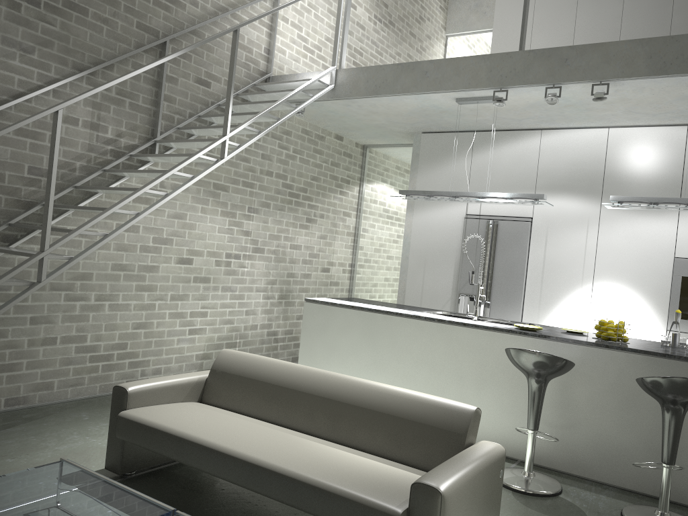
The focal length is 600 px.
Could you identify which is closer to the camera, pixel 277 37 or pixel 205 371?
pixel 205 371

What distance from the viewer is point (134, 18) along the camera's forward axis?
5.09 meters

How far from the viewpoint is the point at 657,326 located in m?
5.73

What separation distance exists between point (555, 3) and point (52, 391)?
26.4 feet

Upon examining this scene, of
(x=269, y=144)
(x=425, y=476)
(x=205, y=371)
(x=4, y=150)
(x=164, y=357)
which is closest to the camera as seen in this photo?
(x=425, y=476)

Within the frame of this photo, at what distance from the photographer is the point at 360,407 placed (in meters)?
3.29

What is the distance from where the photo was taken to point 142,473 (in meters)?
3.55

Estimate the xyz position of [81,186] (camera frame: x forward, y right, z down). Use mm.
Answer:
(4659, -2051, -559)

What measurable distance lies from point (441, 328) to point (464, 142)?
2.83 m

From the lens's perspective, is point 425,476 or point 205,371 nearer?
point 425,476

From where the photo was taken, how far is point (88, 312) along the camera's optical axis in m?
4.97

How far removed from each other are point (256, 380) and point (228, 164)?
3.11 m

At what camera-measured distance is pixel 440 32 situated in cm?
1012

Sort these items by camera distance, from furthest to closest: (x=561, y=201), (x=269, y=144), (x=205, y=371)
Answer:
(x=269, y=144), (x=561, y=201), (x=205, y=371)

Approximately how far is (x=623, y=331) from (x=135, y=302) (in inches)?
160

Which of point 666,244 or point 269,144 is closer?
point 666,244

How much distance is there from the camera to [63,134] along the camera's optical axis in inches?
183

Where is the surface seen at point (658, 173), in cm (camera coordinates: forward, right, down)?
(579, 305, -83)

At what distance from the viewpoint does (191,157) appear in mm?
4572

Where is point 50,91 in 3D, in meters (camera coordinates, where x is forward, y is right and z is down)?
(4.54, -2.23, -1.27)

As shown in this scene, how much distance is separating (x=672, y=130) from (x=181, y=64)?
4.73 meters

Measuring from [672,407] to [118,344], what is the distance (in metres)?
4.29

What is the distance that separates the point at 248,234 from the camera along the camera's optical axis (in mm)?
6545
